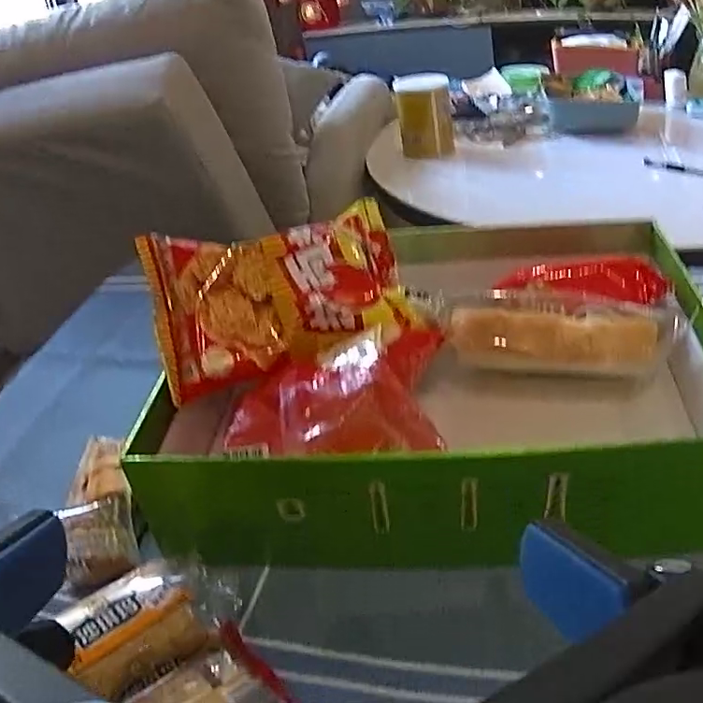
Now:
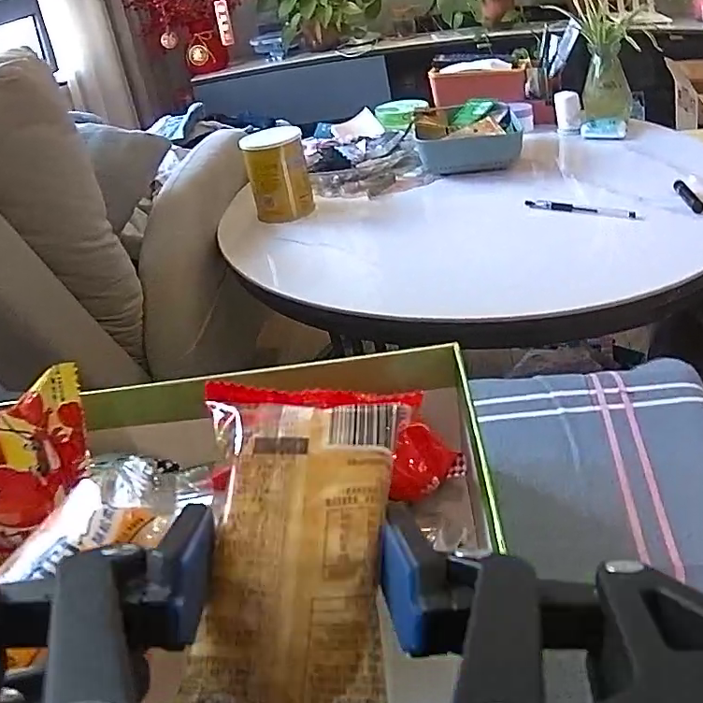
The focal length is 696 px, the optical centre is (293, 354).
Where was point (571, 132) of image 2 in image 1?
[677, 107]
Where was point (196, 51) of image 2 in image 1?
[308, 9]
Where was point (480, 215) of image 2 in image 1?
[606, 168]
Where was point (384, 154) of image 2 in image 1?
[515, 110]
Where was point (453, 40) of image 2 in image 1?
[558, 19]
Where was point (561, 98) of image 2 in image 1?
[670, 77]
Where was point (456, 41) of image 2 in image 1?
[560, 20]
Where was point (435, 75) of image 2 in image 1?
[556, 45]
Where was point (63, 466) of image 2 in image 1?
[378, 273]
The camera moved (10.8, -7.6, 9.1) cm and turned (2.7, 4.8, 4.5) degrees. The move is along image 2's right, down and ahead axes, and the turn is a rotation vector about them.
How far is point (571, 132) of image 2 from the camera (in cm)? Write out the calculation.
Same point in image 1: (677, 107)
Lens distortion: too large to triangulate
Depth by eye ~ 102.5 cm
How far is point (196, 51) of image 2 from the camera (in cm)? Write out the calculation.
Same point in image 1: (308, 9)
Lens distortion: too large to triangulate
Depth by eye ~ 221.7 cm
